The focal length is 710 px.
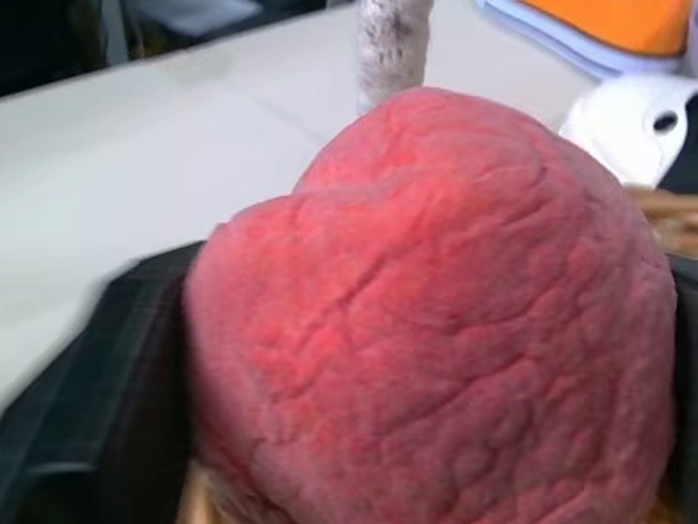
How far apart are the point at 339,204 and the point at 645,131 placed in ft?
0.920

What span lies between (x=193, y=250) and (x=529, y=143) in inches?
1.71

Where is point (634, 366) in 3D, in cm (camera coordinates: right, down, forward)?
(2.9, 1.1, 7.2)

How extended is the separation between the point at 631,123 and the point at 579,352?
0.284 metres

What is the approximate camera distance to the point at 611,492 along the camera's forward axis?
7.0 cm

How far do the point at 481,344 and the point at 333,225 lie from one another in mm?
19

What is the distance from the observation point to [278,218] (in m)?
0.077

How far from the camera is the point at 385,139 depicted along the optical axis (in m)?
0.080

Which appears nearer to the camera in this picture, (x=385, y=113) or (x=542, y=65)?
(x=385, y=113)

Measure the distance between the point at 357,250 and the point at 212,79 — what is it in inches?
20.53

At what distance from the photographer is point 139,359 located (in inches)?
2.63

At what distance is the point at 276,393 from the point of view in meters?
0.068

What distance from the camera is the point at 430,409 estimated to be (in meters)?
0.066

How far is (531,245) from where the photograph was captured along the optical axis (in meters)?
0.069

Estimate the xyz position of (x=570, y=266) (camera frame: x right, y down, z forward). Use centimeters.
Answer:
(2.2, 0.0, 7.0)

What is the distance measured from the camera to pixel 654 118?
315 millimetres

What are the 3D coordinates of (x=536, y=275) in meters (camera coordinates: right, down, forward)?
(0.018, 0.001, 0.069)

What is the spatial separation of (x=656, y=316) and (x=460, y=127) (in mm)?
29

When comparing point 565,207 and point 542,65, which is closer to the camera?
point 565,207

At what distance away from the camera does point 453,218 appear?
6.8 centimetres
